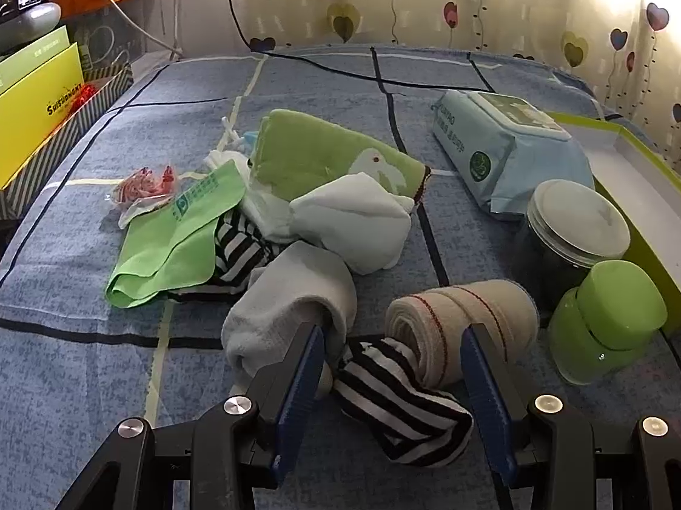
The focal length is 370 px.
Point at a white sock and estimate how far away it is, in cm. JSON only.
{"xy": [355, 220], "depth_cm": 19.2}
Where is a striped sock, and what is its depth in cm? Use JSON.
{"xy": [404, 408], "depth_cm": 13.7}
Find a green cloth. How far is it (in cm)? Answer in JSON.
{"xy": [167, 245], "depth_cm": 21.5}
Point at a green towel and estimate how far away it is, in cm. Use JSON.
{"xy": [319, 154], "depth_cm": 22.5}
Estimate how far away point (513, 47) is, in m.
0.61
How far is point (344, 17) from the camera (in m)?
0.55
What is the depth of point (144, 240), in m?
0.22
